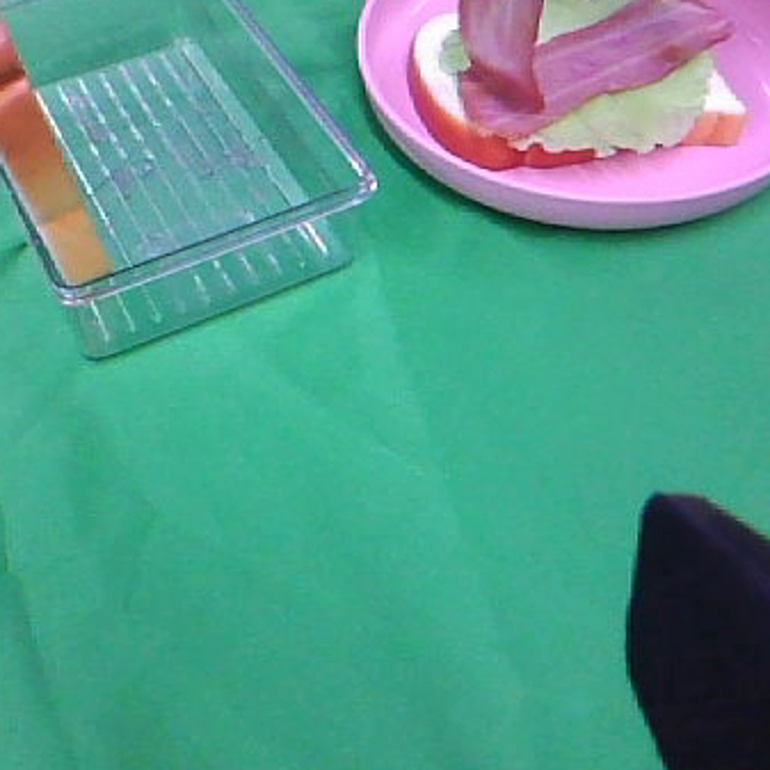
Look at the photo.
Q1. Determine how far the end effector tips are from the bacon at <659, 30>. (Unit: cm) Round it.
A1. 45

